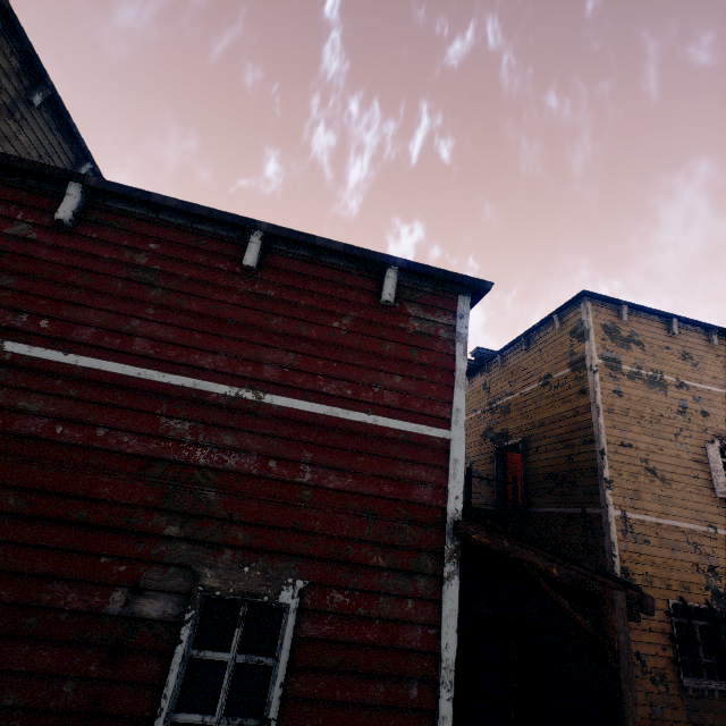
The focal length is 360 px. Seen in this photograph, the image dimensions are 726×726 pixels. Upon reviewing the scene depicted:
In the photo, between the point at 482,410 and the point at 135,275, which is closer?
the point at 135,275

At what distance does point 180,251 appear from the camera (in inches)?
174

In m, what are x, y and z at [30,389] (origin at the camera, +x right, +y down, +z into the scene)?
(-3.26, 0.26, 3.55)

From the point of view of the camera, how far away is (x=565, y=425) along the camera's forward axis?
10656 millimetres

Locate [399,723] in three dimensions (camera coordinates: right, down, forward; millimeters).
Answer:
(326, 3188, 3213)

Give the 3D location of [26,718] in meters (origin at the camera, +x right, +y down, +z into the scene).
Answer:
(-2.56, 2.71, 2.76)

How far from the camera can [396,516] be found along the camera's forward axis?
12.6 feet

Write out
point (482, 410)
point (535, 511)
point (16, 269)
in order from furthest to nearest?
point (482, 410) > point (535, 511) > point (16, 269)

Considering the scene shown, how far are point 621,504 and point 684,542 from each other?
1801 mm

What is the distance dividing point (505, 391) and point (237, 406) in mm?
12529

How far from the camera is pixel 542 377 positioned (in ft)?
40.0

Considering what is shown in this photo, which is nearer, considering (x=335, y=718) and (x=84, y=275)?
(x=335, y=718)

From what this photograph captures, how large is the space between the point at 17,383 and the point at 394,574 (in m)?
4.16

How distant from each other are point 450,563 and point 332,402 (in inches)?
82.2

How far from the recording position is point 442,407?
4387mm

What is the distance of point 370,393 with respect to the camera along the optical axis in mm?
4266

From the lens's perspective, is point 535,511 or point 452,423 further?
point 535,511

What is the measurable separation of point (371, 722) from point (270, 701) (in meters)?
0.90

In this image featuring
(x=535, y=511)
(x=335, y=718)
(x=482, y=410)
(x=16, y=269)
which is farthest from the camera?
(x=482, y=410)

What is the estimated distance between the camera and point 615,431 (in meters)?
9.52

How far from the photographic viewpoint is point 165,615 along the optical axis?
3145 mm

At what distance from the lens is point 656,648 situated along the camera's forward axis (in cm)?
777

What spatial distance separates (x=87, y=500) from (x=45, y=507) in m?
0.32
